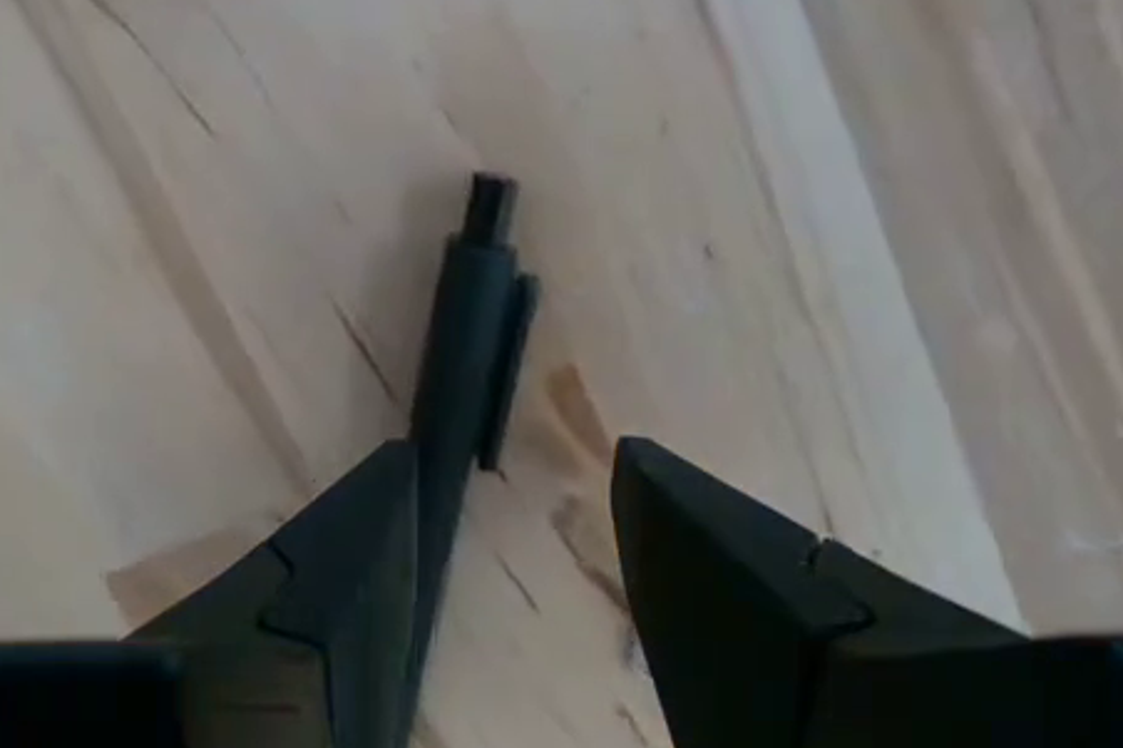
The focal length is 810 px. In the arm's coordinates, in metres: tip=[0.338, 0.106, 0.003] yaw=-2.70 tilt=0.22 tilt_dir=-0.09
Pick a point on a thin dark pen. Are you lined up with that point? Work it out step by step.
Thin dark pen: pixel (468, 346)
Going straight down, the gripper lands at: (537, 440)
Gap right in the image: about -0.009 m
Gap up in the image: about 0.015 m
Image right, in the arm's axes = (cos(yaw), sin(yaw)) = (cos(-2.70), sin(-2.70)) = (-0.904, -0.427)
Image up, in the arm's axes = (-sin(yaw), cos(yaw)) = (0.427, -0.904)
Move = gap right * image right + gap up * image up = -0.009 * (-0.904, -0.427) + 0.015 * (0.427, -0.904) = (0.015, -0.010) m
Goal = tip + move = (0.338, 0.106) + (0.015, -0.010) = (0.353, 0.096) m
Distance to move = sqrt(0.015^2 + (-0.010)^2) = 0.018 m
Lined up (within 0.02 m)? 0.018 < 0.02, so yes
